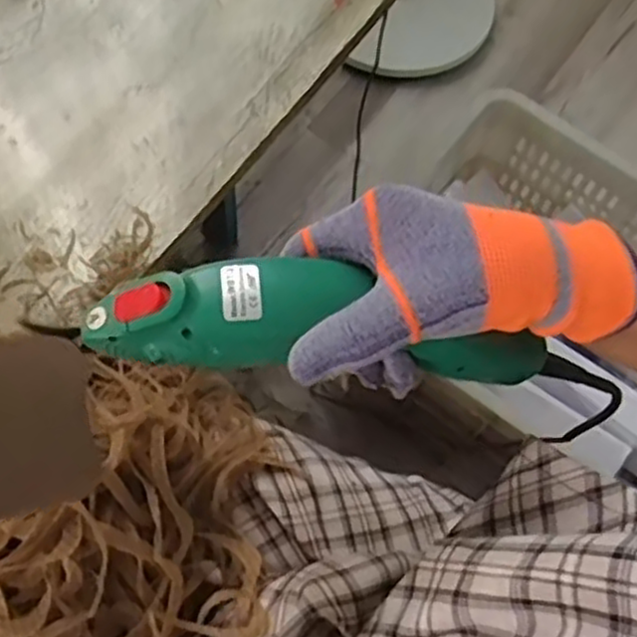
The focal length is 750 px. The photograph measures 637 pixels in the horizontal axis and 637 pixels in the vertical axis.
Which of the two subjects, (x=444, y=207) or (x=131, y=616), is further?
(x=131, y=616)

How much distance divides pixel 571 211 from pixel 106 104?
64.3 cm

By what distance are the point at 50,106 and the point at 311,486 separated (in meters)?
0.349

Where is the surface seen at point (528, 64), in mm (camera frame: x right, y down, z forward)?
(375, -455, 1352)

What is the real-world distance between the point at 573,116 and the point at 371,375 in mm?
1102

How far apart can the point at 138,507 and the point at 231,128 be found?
297 millimetres

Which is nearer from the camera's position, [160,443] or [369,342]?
[369,342]

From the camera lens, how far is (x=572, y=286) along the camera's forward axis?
312mm

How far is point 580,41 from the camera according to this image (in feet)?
4.540

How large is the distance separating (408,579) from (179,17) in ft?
1.621

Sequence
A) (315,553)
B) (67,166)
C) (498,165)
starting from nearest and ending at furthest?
(315,553)
(67,166)
(498,165)

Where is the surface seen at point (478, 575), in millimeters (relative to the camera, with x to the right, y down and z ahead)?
(59, 96, 279)

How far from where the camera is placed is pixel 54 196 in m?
0.537

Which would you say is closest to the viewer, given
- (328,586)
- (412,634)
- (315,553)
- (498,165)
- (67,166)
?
(412,634)

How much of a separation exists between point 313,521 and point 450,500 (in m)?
0.104

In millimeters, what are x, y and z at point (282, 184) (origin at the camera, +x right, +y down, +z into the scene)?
(-59, -216, 1209)

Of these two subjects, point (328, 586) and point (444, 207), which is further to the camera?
point (328, 586)

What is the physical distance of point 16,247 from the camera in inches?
20.43

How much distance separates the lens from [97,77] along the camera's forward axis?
58.8 centimetres

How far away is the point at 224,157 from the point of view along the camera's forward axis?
0.560 m

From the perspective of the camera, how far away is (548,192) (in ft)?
3.252

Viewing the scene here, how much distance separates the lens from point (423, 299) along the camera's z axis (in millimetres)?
295

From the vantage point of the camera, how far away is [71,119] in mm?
568
